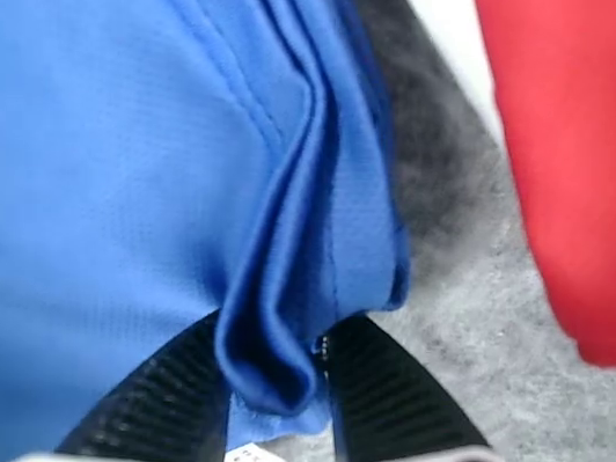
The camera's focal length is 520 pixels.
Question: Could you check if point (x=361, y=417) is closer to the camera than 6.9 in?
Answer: yep

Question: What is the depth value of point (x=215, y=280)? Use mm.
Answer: 129 mm

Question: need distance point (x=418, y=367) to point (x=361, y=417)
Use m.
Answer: 0.018 m

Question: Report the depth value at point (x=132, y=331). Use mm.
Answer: 138 mm

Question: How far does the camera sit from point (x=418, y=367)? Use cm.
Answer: 10.4 cm

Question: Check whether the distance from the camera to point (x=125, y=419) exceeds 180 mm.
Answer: nope

